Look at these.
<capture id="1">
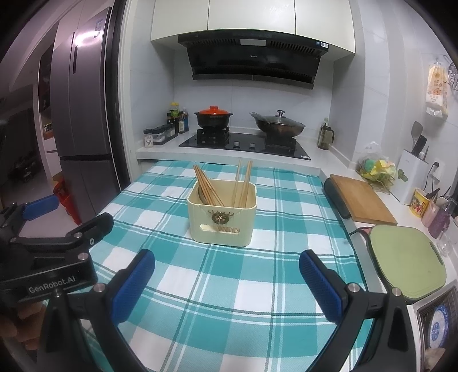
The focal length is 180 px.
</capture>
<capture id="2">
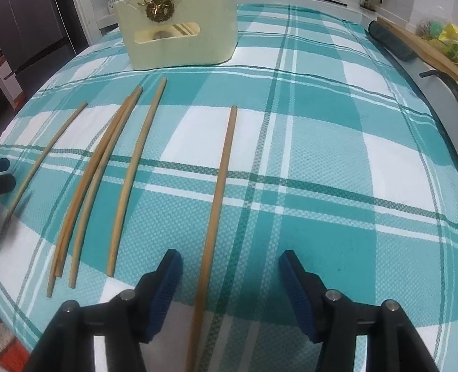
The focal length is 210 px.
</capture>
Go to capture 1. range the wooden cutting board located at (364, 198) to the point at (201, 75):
125.1 cm.
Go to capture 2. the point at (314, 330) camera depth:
5.9 cm.
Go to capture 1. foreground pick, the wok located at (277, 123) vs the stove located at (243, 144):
The wok.
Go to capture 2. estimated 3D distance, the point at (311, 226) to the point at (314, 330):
7.9 cm.
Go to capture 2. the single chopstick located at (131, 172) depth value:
16.1 cm.
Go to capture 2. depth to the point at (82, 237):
13.2 cm.
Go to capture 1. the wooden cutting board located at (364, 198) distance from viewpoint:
50.6 cm.
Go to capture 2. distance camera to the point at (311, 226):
13.1 cm.
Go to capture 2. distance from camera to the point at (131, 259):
12.5 cm.
